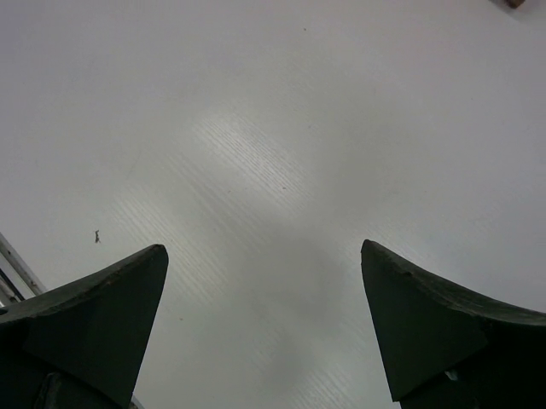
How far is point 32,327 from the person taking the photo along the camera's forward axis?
2.66 inches

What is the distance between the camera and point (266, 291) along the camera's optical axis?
295mm

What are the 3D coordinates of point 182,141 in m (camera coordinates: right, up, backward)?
(-0.088, 0.064, -0.324)

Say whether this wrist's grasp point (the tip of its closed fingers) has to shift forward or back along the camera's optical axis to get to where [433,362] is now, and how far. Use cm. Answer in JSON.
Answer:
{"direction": "back", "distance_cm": 6.8}

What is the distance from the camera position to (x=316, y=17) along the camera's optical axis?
1.060 feet

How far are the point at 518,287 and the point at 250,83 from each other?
292 millimetres

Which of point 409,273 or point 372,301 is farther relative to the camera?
point 372,301

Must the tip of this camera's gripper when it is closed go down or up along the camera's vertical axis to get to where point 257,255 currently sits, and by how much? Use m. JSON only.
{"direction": "down", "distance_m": 0.024}

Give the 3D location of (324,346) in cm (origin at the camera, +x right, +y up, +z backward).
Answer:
(4.2, -11.7, -28.2)

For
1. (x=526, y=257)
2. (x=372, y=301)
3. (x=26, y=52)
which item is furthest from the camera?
(x=26, y=52)

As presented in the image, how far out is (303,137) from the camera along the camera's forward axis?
30.9cm

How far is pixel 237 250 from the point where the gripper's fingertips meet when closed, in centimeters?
15.7

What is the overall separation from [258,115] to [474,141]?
19.2cm

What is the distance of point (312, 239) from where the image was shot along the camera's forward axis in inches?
11.62

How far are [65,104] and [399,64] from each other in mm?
335

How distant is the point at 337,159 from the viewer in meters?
0.302

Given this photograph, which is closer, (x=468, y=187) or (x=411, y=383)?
(x=411, y=383)

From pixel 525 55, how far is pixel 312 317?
0.294 meters

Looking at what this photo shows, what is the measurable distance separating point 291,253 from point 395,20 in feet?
0.780

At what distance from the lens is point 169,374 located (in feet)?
0.972

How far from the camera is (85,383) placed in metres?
0.086

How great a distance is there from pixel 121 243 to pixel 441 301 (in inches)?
11.88

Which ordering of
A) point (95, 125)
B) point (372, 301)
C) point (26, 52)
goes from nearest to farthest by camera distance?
point (372, 301)
point (95, 125)
point (26, 52)

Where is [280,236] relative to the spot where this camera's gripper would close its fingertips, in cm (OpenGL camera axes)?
(1.0, -0.7, -15.0)

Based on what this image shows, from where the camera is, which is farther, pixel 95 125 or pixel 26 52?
pixel 26 52

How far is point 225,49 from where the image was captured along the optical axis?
331mm

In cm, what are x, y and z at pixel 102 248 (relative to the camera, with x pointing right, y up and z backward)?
(-16.4, -4.0, -32.0)
